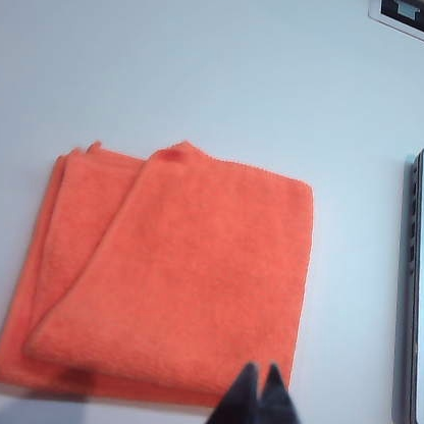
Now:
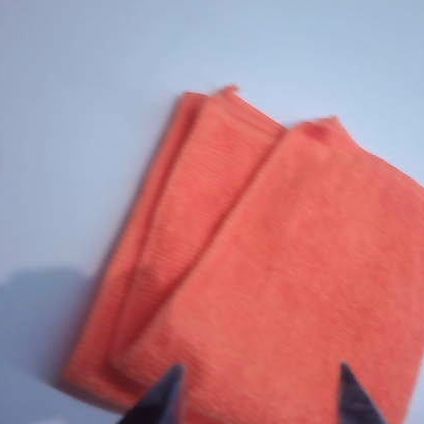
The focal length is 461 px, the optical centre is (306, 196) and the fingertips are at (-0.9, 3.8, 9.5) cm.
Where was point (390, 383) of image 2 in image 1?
[274, 321]
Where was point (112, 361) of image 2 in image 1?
[25, 352]
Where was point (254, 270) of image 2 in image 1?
[135, 266]
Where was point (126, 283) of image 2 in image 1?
[31, 300]
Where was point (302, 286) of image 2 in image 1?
[180, 268]
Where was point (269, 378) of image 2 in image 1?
[159, 337]
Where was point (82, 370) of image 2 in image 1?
[4, 367]
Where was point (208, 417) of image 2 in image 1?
[111, 374]
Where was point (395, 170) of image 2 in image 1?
[246, 167]
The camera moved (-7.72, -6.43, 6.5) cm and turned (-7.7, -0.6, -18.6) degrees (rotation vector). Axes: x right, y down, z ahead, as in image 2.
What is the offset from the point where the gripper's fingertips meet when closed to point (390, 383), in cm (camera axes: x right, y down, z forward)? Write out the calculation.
Same point in image 1: (274, 321)
Lens distortion: small
Corrected for the turn = (274, 321) rotated by (7.7, 0.6, 18.6) degrees = (252, 242)
Shift in y = 242 − 383 = -141 px
Pixels from centre = 242 − 196 = 46 px
Depth = (focal length × move down − pixels from centre × move ahead) / shift = (461 × (-6.43) − 46 × 6.5) / (-141) = (-2964.23 − 299) / (-141) = -3263.23 / (-141) = 23.1 cm
Right of the camera = (x − centre x) × depth / focal length = (390 − 306) × 23.1 / 461 = 4.2 cm
Down from the camera = (y − centre y) × depth / focal length = (383 − 196) × 23.1 / 461 = 9.4 cm
Offset = (right, down, depth) − fingertips = (4.2, 9.4, 23.1) − (-0.9, 3.8, 9.5) = (5.1, 5.6, 13.6) cm
Between the fingers? no
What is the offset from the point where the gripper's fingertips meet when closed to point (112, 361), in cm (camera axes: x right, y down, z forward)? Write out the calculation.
Same point in image 1: (25, 352)
Lens distortion: small
Corrected for the turn = (25, 352) rotated by (7.7, 0.6, 18.6) degrees = (13, 193)
Shift in y = 193 − 361 = -168 px
Pixels from centre = 193 − 196 = -3 px
Depth = (focal length × move down − pixels from centre × move ahead) / shift = (461 × (-6.43) − (-3) × 6.5) / (-168) = (-2964.23 − (-19.5)) / (-168) = -2944.73 / (-168) = 17.5 cm
Right of the camera = (x − centre x) × depth / focal length = (112 − 306) × 17.5 / 461 = -7.4 cm
Down from the camera = (y − centre y) × depth / focal length = (361 − 196) × 17.5 / 461 = 6.3 cm
Offset = (right, down, depth) − fingertips = (-7.4, 6.3, 17.5) − (-0.9, 3.8, 9.5) = (-6.5, 2.5, 8.0) cm
Between the fingers? no
